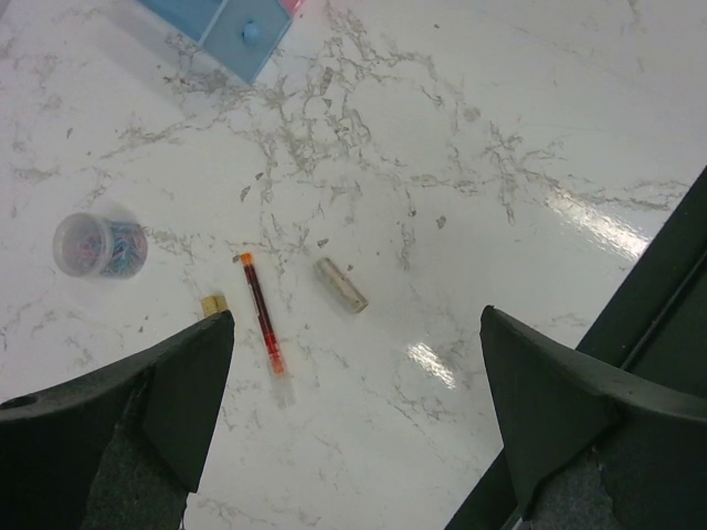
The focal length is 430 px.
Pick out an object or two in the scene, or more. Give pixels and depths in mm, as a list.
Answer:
- thin red pen (263, 327): 383 mm
- short grey-brown stick (341, 285): 355 mm

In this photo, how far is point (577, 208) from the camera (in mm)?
333

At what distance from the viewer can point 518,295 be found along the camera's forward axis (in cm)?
33.9

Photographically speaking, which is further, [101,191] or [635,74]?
[101,191]

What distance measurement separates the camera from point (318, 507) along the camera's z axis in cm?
36.9

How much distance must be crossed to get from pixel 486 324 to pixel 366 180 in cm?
25.3

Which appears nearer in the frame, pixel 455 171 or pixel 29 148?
pixel 455 171

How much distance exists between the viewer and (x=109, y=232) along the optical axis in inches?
15.20

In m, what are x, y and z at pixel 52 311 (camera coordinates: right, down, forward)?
(-0.326, 0.048, 0.454)

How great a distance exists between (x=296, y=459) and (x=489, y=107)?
1.120 ft

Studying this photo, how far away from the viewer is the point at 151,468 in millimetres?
91

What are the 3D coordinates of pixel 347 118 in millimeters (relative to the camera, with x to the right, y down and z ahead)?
(-11, -132, 384)

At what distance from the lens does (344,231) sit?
1.241ft

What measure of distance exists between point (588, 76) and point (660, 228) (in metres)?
0.13

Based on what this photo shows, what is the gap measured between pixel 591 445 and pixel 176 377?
90mm

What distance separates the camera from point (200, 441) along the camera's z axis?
119mm

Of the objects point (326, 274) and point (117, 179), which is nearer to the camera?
point (326, 274)

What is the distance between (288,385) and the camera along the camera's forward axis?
382 millimetres
